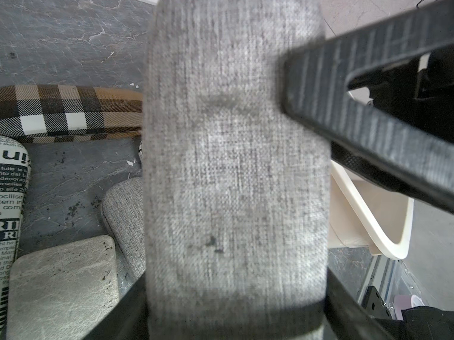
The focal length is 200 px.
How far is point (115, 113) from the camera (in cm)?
24.6
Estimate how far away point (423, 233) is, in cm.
52.9
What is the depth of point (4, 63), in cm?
23.3
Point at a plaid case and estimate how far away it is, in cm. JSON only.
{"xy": [44, 113], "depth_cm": 20.0}
